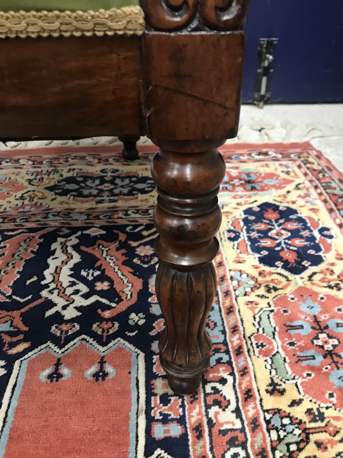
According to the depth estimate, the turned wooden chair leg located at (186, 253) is 59.6 cm from the camera.
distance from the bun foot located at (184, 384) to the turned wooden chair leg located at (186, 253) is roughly 18.6 cm
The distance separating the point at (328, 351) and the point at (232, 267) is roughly 20.2 cm.
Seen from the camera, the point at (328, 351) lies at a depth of 73.8 cm.
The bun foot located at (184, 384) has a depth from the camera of 67.8 cm.
